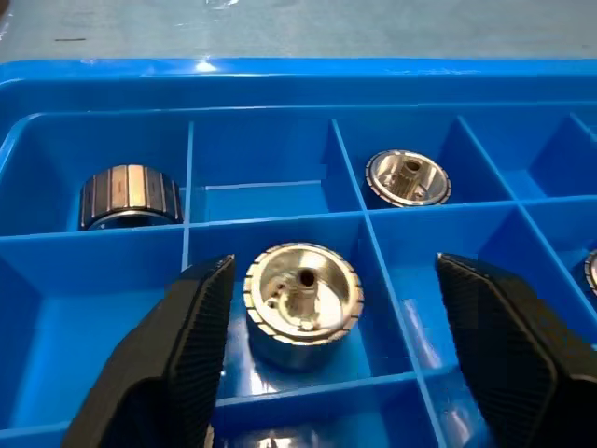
Could you tell me whether the roller at column 302, row 299 would fit into a gap 0.9 inches wide?
A. Yes B. No
B. No
